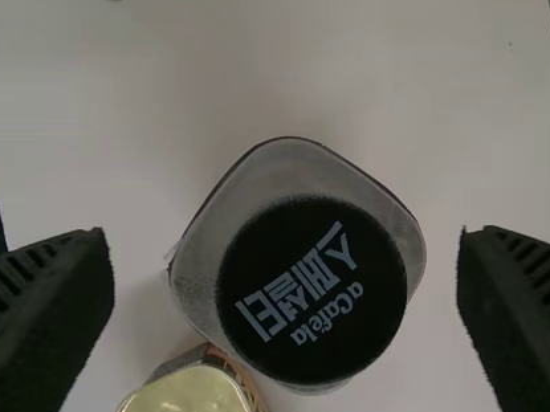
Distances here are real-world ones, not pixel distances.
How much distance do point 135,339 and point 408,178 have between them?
0.161m

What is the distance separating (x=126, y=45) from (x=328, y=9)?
10.4 centimetres

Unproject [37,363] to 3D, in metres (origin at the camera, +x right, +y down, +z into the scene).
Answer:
(-0.037, 0.025, 0.086)

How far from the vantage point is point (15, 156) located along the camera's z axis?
268 mm

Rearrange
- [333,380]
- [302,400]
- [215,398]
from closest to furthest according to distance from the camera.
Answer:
1. [333,380]
2. [215,398]
3. [302,400]

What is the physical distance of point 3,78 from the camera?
0.880 ft

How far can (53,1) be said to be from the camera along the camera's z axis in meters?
0.268

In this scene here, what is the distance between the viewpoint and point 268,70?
26.8 cm

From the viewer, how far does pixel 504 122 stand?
0.876ft

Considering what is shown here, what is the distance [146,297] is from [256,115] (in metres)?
0.107

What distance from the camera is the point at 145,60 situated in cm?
26.8

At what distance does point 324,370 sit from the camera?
0.338 ft

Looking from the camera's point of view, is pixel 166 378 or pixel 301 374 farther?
pixel 166 378

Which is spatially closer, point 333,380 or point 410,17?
point 333,380

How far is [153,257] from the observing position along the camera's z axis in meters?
0.267

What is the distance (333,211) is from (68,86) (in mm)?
209

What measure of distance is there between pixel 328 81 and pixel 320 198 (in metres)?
0.175

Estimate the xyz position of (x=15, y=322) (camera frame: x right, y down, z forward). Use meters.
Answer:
(-0.041, 0.018, 0.085)

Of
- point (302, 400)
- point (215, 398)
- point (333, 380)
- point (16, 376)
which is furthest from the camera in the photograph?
point (302, 400)

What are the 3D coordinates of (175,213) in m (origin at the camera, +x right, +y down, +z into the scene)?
(-0.049, 0.004, 0.267)

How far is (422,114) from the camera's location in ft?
0.877

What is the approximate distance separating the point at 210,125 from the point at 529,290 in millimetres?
204
